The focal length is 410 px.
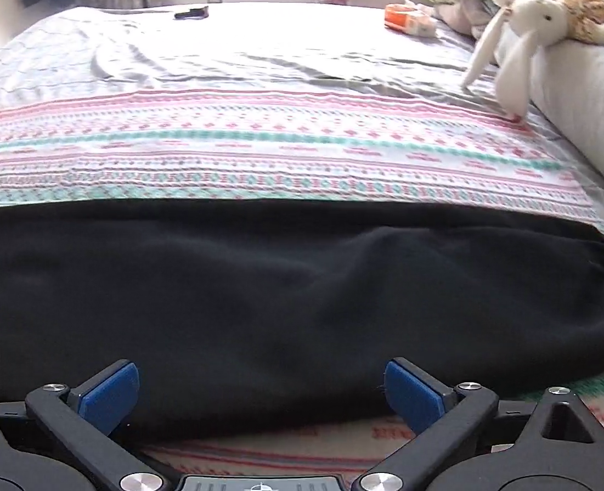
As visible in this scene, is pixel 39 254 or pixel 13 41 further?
pixel 13 41

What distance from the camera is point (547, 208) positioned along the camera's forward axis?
0.378 m

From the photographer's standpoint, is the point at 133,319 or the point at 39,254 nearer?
the point at 133,319

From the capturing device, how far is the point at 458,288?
258 millimetres

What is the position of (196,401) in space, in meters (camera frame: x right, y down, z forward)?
(-0.052, 0.078, 0.190)

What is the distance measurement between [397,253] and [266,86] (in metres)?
0.388

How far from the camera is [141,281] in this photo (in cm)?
26.0

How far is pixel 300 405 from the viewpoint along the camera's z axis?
19.5 centimetres

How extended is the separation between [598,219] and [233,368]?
41.7 cm

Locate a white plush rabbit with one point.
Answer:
[531,24]

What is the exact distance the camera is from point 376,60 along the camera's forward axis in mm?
714

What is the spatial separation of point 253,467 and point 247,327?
80mm

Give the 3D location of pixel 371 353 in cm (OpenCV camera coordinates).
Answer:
(3.8, 5.7, 21.2)

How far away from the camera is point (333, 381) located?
0.200m

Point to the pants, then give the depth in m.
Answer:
(240, 293), 0.253 m

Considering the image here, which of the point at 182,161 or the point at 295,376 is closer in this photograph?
the point at 295,376

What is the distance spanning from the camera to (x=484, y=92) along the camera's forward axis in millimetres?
631

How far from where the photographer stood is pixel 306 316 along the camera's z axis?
0.774 ft

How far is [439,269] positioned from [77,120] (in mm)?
497
